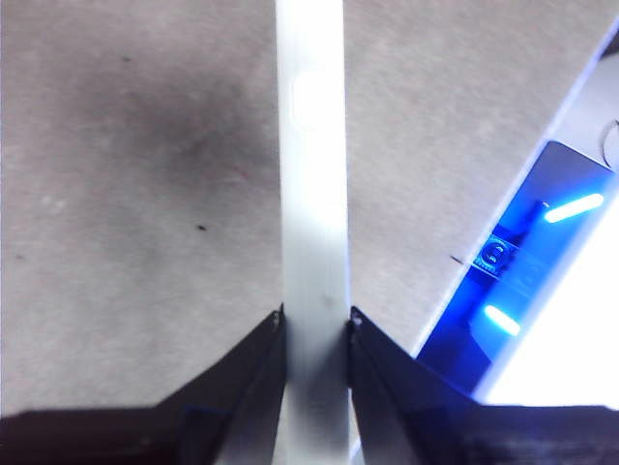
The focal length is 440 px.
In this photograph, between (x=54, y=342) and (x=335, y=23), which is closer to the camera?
(x=335, y=23)

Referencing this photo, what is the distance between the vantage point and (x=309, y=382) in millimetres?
115

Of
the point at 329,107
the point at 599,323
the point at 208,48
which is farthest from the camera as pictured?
the point at 208,48

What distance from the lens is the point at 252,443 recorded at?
0.299ft

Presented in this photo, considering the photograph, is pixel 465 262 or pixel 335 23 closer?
pixel 335 23

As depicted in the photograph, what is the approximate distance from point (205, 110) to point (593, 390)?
11.38 inches

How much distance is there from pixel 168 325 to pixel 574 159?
0.86 m

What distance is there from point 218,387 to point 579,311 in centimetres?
24.6

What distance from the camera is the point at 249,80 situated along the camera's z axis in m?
0.28

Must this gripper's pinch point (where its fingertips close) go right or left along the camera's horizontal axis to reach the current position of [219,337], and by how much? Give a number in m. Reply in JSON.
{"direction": "left", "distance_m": 0.061}

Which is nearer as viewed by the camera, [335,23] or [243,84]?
[335,23]

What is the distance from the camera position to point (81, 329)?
284 millimetres

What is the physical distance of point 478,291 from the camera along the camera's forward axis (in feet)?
2.89

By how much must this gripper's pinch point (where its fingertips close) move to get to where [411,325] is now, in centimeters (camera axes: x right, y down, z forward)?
(5.7, 2.9, 13.2)

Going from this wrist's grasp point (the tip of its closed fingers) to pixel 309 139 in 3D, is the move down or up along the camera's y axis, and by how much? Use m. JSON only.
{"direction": "up", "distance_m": 0.051}

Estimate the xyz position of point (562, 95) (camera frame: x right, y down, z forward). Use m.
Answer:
(0.145, -0.081, 0.260)

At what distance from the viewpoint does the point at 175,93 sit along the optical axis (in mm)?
283

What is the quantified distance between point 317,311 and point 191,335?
18.6 cm

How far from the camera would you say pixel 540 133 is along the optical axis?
0.26 meters

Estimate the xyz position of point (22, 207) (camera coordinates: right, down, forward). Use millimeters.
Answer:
(-194, -17, 292)

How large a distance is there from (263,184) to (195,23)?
0.11 metres

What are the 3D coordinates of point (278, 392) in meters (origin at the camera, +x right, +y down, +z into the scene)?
(-0.010, 0.041, 0.114)

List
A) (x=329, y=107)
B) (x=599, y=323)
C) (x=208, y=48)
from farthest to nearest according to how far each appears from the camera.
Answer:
(x=208, y=48), (x=599, y=323), (x=329, y=107)

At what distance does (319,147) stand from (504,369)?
21.1 cm

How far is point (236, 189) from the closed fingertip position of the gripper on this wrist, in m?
0.16

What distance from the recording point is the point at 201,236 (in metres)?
0.28

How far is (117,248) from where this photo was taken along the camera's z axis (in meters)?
0.28
